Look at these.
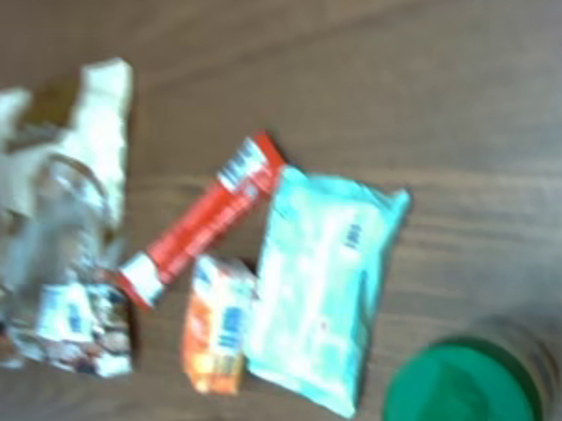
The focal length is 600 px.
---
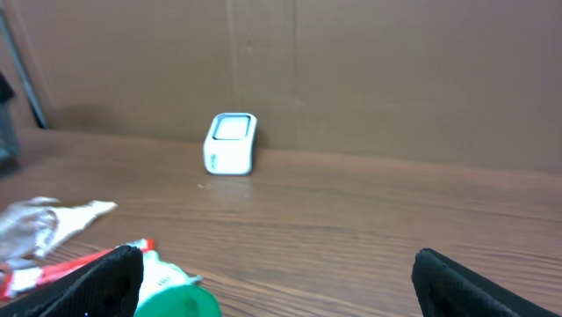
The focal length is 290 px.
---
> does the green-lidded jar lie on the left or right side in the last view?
Left
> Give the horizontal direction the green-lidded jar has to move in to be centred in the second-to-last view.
Left
